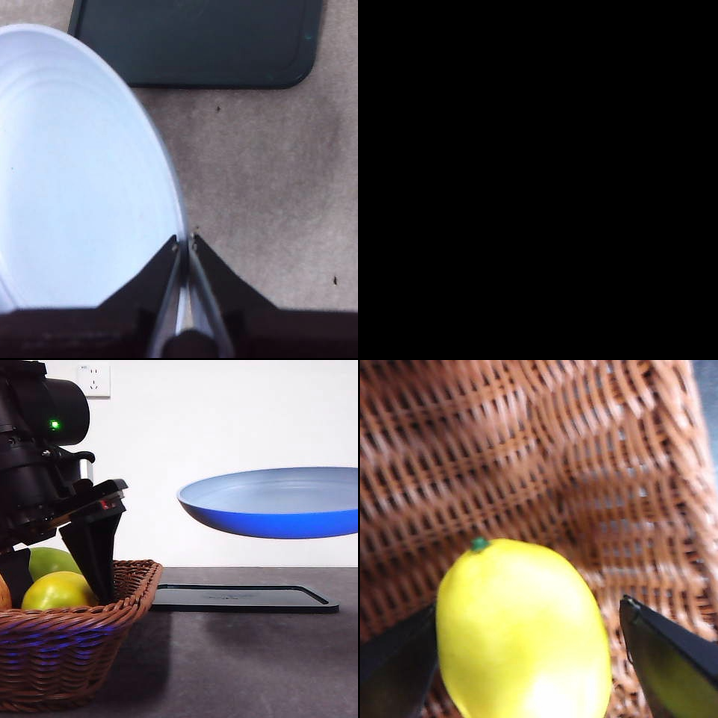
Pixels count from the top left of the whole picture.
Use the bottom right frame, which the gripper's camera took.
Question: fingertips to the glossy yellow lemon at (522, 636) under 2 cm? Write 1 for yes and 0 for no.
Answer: 0

